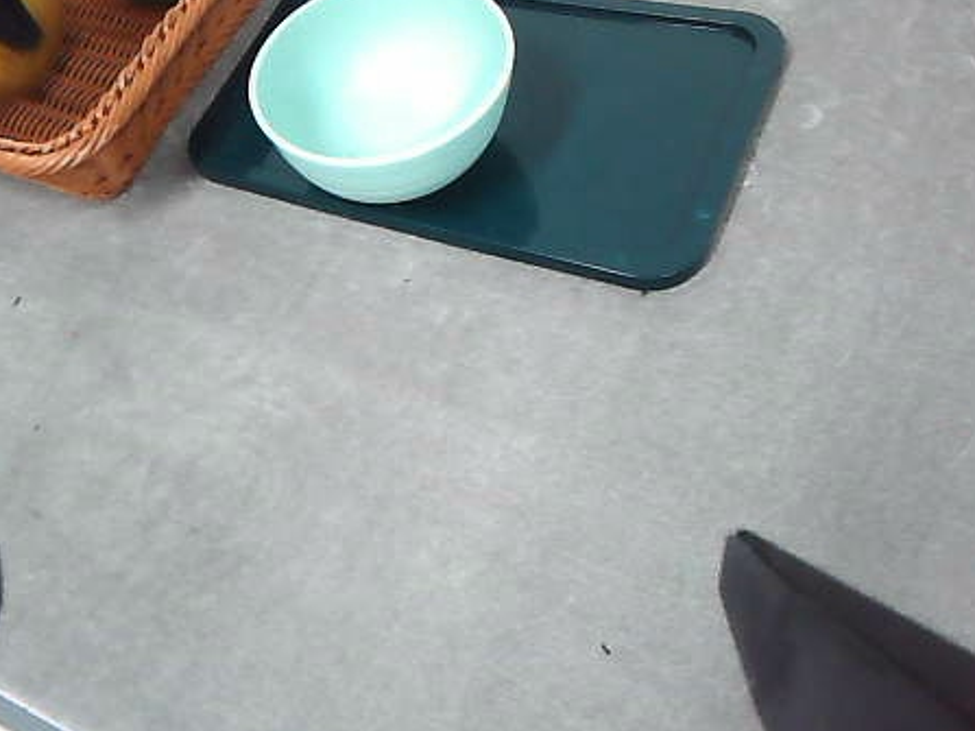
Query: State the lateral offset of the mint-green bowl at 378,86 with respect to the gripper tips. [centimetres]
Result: right: 0.9 cm
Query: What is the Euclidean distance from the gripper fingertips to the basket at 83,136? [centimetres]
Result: around 37.1 cm
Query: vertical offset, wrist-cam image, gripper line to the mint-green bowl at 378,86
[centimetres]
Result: up: 0.8 cm
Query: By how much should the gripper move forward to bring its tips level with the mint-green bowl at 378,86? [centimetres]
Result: around 39.6 cm
